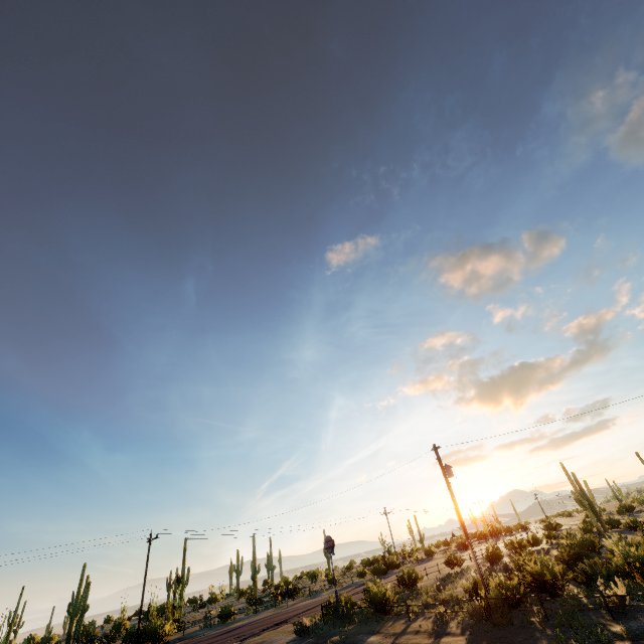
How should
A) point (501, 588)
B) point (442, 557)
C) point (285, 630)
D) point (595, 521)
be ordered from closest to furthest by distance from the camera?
1. point (501, 588)
2. point (285, 630)
3. point (595, 521)
4. point (442, 557)

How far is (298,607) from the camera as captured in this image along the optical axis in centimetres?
3159

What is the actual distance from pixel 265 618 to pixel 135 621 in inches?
1888

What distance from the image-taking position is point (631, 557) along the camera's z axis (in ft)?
53.7

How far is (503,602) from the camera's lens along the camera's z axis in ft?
49.1

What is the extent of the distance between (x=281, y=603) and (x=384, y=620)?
25356 mm

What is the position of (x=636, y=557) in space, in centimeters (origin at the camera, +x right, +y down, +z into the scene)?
(1588, 1192, 1627)

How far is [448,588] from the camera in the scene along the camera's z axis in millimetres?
24172

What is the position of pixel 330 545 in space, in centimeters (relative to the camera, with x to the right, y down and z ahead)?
(66, 1732, 2491)

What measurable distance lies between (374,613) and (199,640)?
49.4 ft

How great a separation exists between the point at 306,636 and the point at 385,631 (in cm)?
525

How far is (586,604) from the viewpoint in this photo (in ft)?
49.0

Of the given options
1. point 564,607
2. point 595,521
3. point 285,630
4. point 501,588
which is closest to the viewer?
point 564,607

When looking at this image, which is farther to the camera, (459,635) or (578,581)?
(578,581)

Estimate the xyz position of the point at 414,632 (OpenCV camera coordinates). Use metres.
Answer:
(4.53, 15.28, 15.85)

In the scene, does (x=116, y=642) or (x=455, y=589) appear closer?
(x=455, y=589)

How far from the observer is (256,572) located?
4575 cm

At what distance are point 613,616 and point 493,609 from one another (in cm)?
433

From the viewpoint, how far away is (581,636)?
35.9 feet

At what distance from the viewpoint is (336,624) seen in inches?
821

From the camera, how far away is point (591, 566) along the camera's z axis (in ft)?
58.5

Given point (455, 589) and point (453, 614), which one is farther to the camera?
point (455, 589)

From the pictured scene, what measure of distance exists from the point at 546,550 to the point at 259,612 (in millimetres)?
30533
